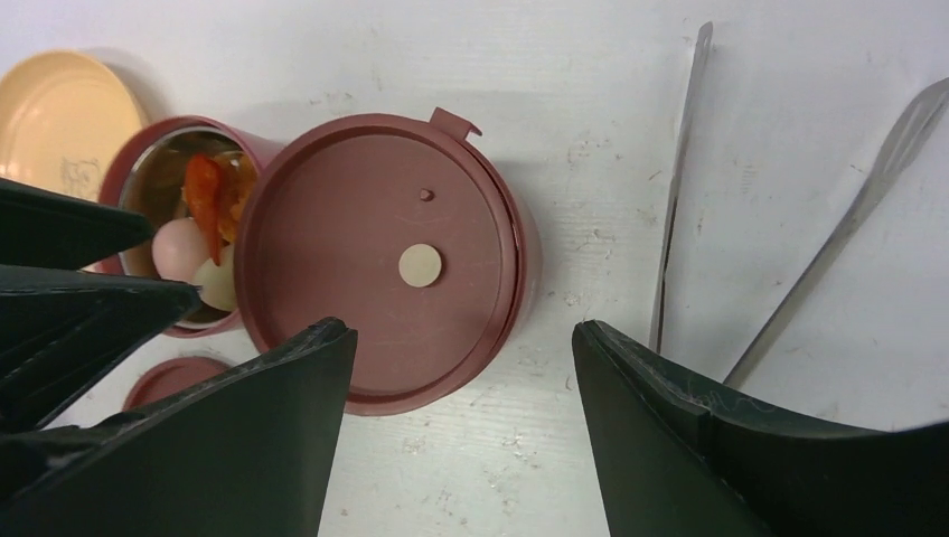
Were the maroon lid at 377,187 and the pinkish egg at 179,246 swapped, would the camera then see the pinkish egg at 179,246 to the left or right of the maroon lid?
Right.
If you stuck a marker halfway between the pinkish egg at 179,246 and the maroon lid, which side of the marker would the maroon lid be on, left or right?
Right.
